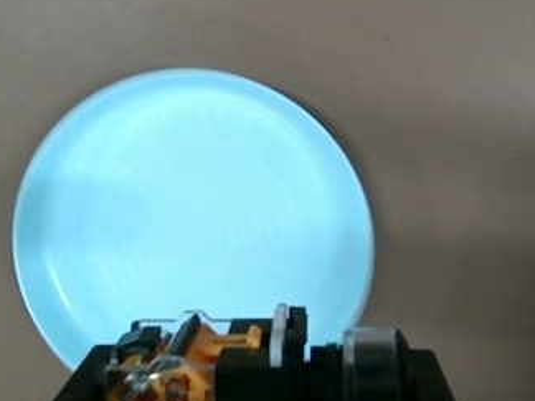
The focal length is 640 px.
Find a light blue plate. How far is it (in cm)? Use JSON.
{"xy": [189, 188], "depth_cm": 33.8}
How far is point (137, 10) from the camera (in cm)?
33.1
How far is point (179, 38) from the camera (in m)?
0.334
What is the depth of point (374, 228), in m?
0.351
